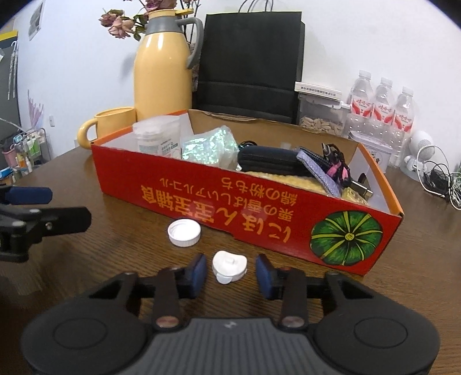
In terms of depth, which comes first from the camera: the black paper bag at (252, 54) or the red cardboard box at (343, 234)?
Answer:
the red cardboard box
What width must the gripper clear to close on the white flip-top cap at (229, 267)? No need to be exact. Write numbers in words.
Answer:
twenty-six millimetres
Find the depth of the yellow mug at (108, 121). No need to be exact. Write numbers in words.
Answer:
three hundred fifty-nine millimetres
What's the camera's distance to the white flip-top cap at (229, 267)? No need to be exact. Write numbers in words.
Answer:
one hundred fifty-eight millimetres
